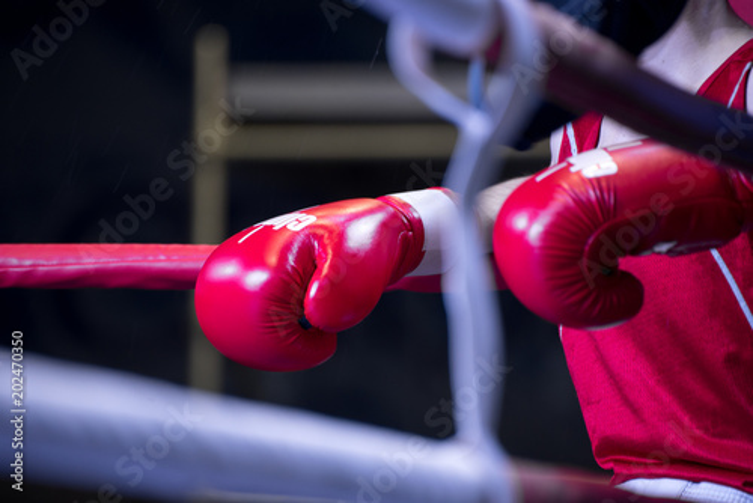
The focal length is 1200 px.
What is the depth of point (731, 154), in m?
1.02
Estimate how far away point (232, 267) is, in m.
1.15
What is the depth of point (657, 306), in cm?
131.0
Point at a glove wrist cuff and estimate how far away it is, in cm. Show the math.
Pixel: (431, 223)
Edge pixels: (426, 190), (432, 274)
Apparent span = √((432 - 426)² + (274 - 190)²) = 84 px
True span ≈ 9.1 cm
Depth = focal length · true span / apparent span = 1200 · 9.1 / 84 = 130.0 cm
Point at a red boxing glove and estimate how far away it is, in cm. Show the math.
Pixel: (314, 274)
Edge pixels: (205, 332), (452, 205)
Apparent span = √((452 - 205)² + (332 - 205)²) = 278 px
True span ≈ 26.6 cm
Depth = focal length · true span / apparent span = 1200 · 26.6 / 278 = 114.8 cm
